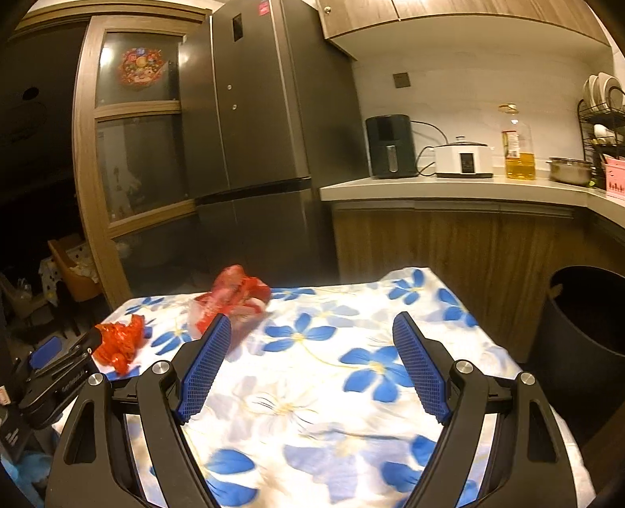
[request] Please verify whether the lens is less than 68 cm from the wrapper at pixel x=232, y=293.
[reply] Yes
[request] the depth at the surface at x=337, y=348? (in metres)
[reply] 0.300 m
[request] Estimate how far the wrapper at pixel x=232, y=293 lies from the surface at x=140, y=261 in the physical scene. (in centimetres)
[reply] 107.0 cm
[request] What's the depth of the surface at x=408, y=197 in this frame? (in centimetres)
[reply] 75.4 cm
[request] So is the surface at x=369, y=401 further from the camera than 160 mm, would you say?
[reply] Yes
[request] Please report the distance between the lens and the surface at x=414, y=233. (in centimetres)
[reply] 79.5 cm
